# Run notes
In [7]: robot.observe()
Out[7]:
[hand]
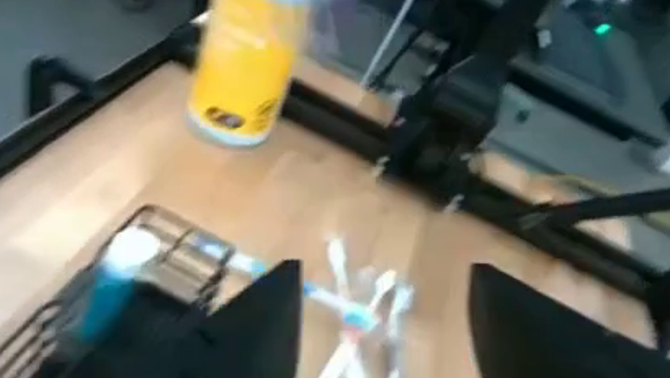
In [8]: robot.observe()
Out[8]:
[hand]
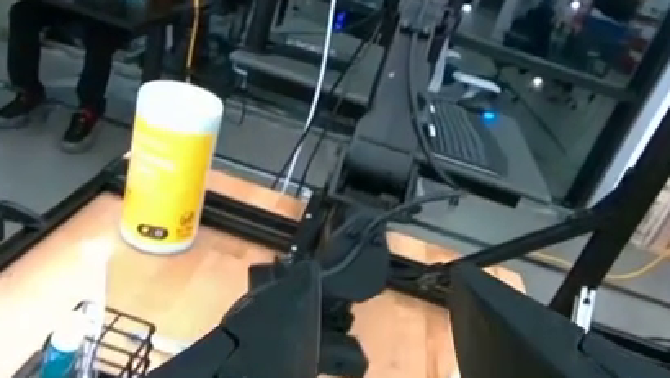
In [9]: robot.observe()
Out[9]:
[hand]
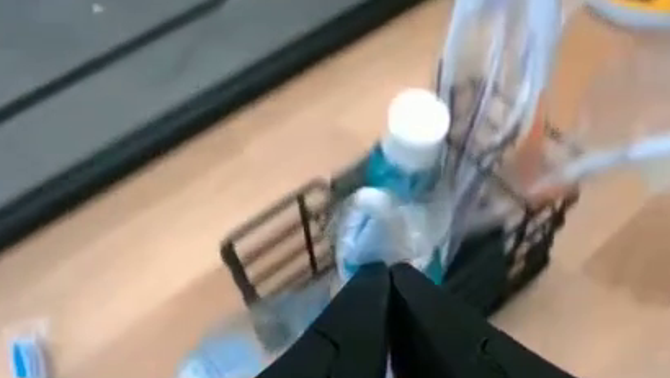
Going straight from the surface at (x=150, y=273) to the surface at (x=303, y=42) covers 8 in.
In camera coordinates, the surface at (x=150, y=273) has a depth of 13 in.
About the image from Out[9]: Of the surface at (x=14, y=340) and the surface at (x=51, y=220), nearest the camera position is the surface at (x=14, y=340).
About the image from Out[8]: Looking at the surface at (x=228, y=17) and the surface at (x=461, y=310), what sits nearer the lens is the surface at (x=461, y=310).
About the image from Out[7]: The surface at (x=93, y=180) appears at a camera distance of 20 in.
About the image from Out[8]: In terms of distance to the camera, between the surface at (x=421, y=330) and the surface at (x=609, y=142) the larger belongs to the surface at (x=609, y=142).
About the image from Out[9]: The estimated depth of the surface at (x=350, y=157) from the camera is 14 in.
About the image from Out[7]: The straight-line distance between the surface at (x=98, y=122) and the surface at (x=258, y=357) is 22 in.
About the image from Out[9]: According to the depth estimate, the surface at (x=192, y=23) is 70 in from the camera.
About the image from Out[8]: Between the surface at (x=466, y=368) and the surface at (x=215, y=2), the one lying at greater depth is the surface at (x=215, y=2).
